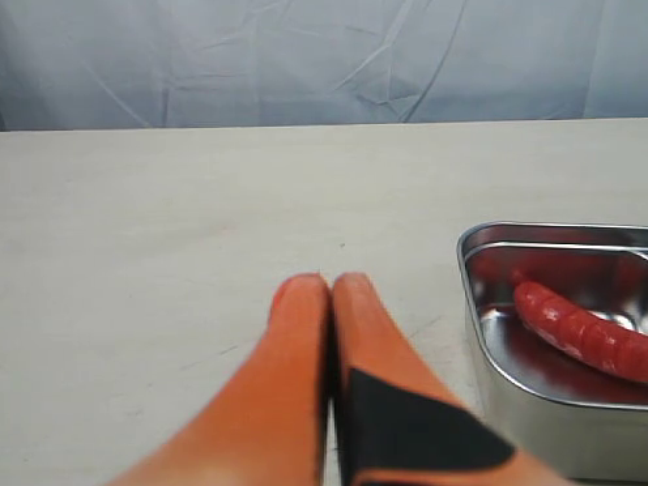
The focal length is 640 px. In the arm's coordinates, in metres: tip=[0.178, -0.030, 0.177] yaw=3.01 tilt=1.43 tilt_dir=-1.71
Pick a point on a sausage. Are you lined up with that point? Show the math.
Sausage: pixel (618, 352)
Going straight down, the gripper lands: below the image
Error right in the image ≈ 0.180 m
Error up in the image ≈ 0.184 m
Image right, in the arm's axes = (cos(yaw), sin(yaw)) = (cos(3.01), sin(3.01)) = (-0.991, 0.131)
Image up, in the arm's axes = (-sin(yaw), cos(yaw)) = (-0.131, -0.991)
Move = error right * image right + error up * image up = 0.180 * (-0.991, 0.131) + 0.184 * (-0.131, -0.991) = (-0.202, -0.159) m
Target = tip + move = (0.178, -0.030) + (-0.202, -0.159) = (-0.024, -0.189) m
Length of the move = sqrt((-0.202)^2 + (-0.159)^2) = 0.257 m
Lined up (within 0.02 m)? 0.257 >= 0.02, so no
